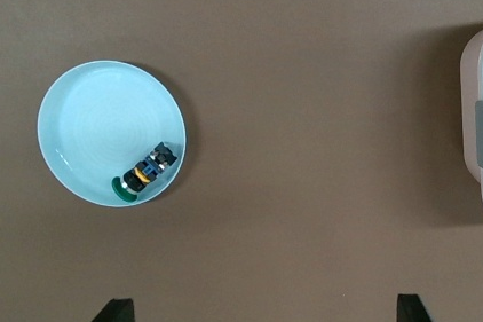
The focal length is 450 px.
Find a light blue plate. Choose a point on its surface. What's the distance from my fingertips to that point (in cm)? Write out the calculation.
Where the fingertips would meet: at (268, 304), depth ~ 16.4 cm
Light blue plate: at (105, 111), depth ~ 56.0 cm
Ahead = object depth - fingertip depth = 56.0 - 16.4 = 39.6 cm
Right of the fingertips ~ -23.1 cm
Down from the fingertips ~ -9.4 cm
Total distance = sqrt(ahead**2 + right**2 + down**2) = sqrt(39.6**2 + (-23.1)**2 + (-9.4)**2) = 46.8 cm
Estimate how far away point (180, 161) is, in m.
0.555
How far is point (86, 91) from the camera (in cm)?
55.5
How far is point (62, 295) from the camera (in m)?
0.613
